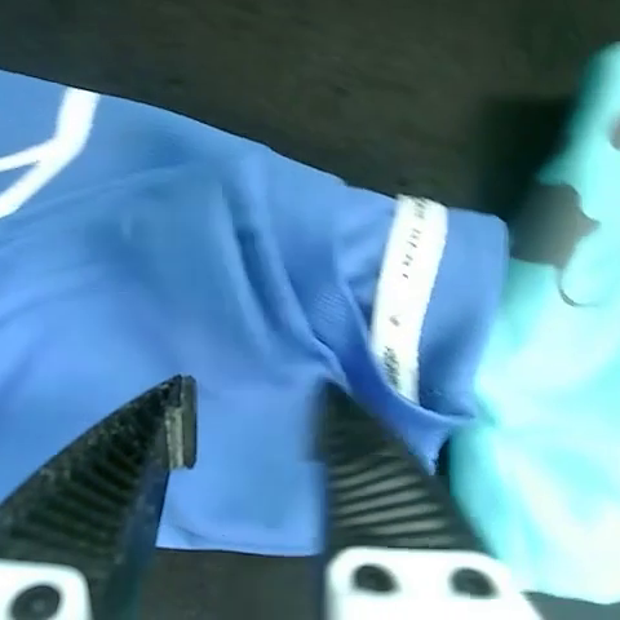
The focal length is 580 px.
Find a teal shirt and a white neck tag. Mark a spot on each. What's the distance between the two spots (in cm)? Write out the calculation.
Teal shirt: at (571, 375), depth ≈ 16.1 cm
White neck tag: at (406, 297), depth ≈ 14.6 cm
Gap across the image ≈ 5.4 cm
Depth gap = 16.1 − 14.6 = 1.5 cm
Distance = √(gap across the image² + depth gap²) = √(5.4² + 1.5²) = 5.6 cm
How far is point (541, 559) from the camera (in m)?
0.159
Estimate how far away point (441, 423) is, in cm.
14.7
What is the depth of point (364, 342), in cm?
14.2
